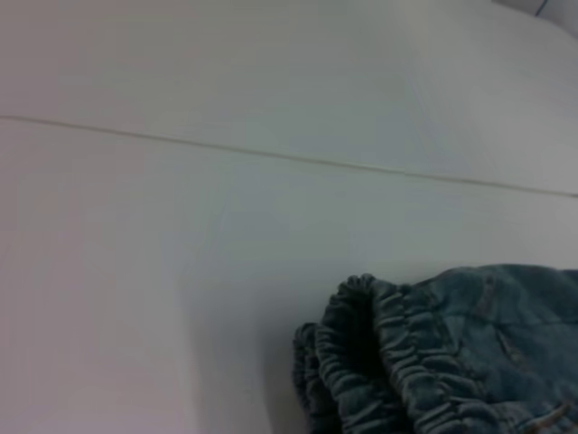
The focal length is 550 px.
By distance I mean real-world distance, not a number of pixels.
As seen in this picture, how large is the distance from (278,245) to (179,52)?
20.5 cm

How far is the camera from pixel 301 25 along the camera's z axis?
56.7cm

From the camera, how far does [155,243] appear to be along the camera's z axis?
0.931 ft

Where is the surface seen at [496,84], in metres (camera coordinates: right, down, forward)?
(0.254, -0.160, 0.660)

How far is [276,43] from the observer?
0.51 metres

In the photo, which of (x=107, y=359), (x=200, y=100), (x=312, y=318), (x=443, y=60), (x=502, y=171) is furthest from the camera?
(x=443, y=60)

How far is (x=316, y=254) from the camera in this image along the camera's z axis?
323 millimetres

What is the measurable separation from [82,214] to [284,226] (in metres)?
0.11

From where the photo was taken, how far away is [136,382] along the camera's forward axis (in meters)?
0.23

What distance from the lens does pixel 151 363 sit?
0.769 ft

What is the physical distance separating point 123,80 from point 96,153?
0.278 ft

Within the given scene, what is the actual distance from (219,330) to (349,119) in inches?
10.11

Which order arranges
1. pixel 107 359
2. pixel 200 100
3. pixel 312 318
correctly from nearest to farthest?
pixel 107 359, pixel 312 318, pixel 200 100

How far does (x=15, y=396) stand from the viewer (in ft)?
0.67

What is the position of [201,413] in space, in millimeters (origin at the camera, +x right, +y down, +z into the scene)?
(-33, 79, 226)

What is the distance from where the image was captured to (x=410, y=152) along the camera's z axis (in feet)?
1.50

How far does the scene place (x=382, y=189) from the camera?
15.72 inches

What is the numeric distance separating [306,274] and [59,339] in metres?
0.13

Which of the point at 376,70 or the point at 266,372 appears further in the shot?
the point at 376,70

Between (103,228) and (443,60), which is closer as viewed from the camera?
(103,228)

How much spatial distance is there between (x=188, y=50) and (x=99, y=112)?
126mm

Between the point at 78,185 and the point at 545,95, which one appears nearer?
the point at 78,185

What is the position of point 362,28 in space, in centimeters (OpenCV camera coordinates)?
(9.1, -21.8, 63.2)
